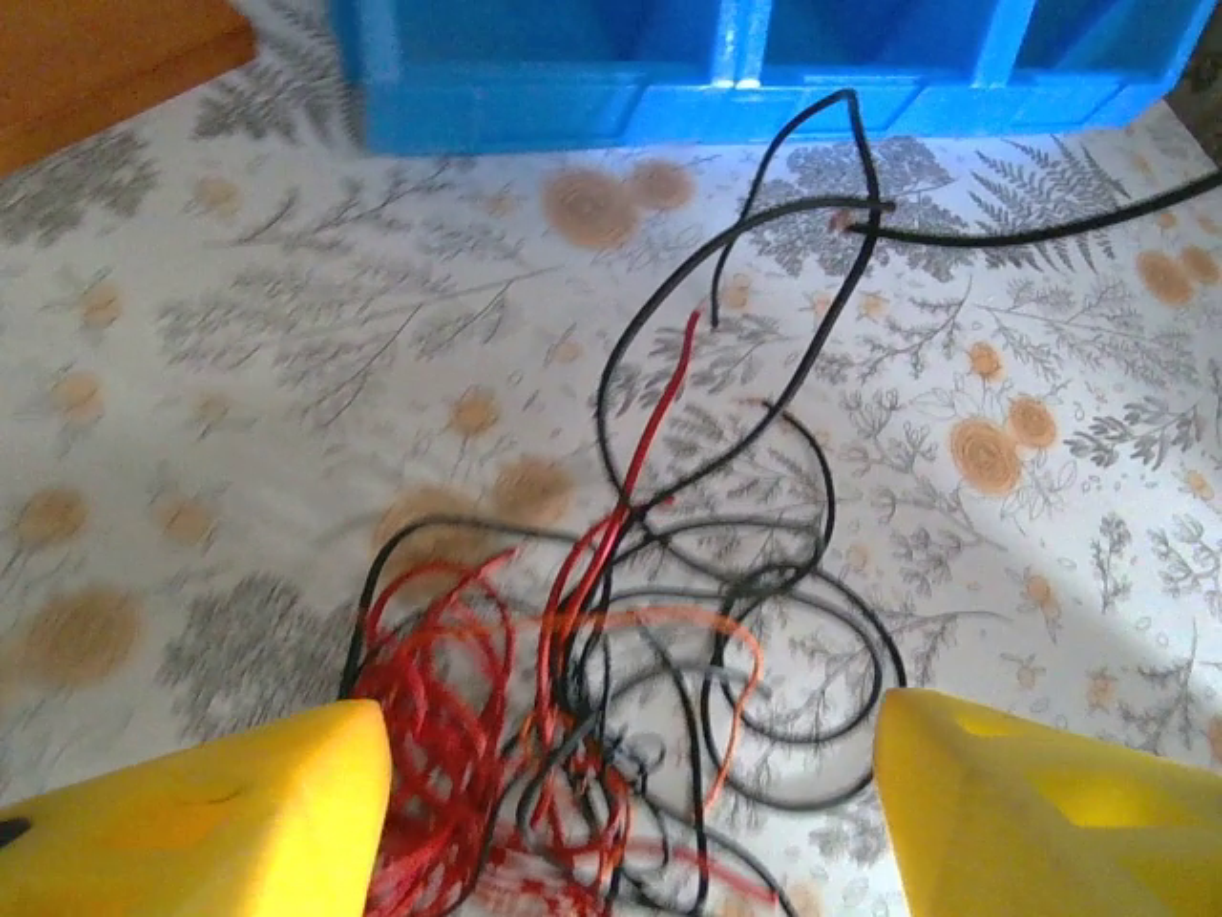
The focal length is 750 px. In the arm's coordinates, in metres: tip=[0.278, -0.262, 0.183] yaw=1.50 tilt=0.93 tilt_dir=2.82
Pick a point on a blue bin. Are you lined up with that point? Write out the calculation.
Blue bin: pixel (455, 75)
Spot straight below the gripper: (476, 780)
Gap right in the image ≈ -0.031 m
Gap up in the image ≈ 0.237 m
Image right, in the arm's axes = (cos(yaw), sin(yaw)) = (cos(1.50), sin(1.50)) = (0.071, 0.997)
Image up, in the arm's axes = (-sin(yaw), cos(yaw)) = (-0.997, 0.071)
Move = gap right × image right + gap up × image up = -0.031 × (0.071, 0.997) + 0.237 × (-0.997, 0.071) = (-0.238, -0.014) m
New position = tip + move = (0.278, -0.262) + (-0.238, -0.014) = (0.040, -0.276) m
Distance to move = √((-0.238)² + (-0.014)²) = 0.238 m
Lined up (within 0.02 m)? 0.238 ≥ 0.02, so no
